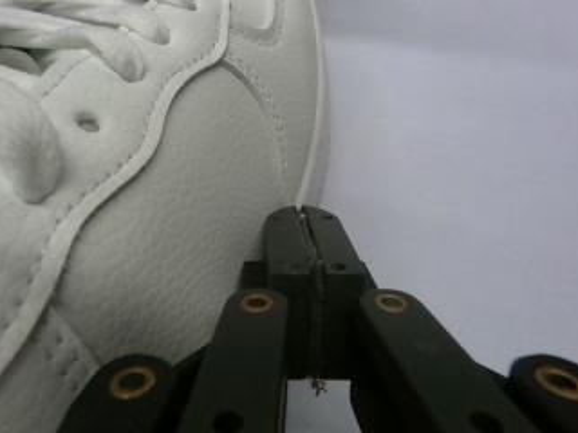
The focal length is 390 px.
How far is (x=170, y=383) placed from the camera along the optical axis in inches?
2.10

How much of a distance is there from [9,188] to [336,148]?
4.70 inches

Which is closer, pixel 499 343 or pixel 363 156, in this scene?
pixel 499 343

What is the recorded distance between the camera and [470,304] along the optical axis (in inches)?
5.48

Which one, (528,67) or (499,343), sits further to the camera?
(528,67)

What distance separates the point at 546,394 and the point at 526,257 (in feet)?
0.340

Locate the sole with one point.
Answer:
(320,118)

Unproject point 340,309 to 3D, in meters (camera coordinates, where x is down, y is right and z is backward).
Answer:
(0.018, 0.010, -0.078)

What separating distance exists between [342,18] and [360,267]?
0.143 m

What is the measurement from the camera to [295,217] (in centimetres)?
10.4

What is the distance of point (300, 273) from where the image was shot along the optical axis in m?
0.078

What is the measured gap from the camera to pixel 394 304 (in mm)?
72

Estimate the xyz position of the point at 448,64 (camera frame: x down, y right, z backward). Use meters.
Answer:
(-0.065, 0.068, -0.171)

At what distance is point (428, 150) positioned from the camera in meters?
0.158

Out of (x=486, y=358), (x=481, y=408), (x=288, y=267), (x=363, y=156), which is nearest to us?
(x=481, y=408)

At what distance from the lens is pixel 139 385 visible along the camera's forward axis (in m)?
0.055

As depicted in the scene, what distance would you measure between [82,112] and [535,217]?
15.1 centimetres

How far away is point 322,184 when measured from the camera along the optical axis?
153 millimetres
